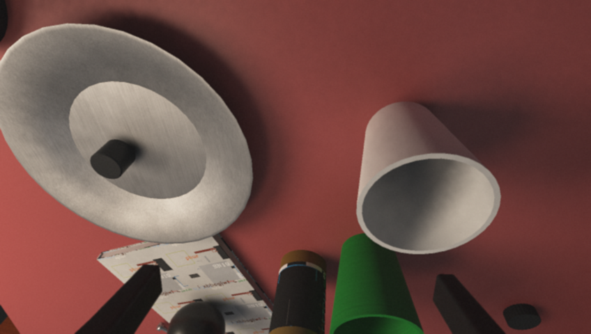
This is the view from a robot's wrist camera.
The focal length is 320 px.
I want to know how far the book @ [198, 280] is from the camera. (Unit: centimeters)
37.2cm.
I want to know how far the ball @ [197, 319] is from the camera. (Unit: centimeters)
35.4cm.
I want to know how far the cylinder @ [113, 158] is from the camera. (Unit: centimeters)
25.5cm.
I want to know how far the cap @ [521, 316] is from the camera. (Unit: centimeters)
34.5cm.
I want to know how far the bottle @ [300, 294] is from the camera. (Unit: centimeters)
29.4cm.
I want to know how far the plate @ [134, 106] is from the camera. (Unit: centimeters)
25.0cm.
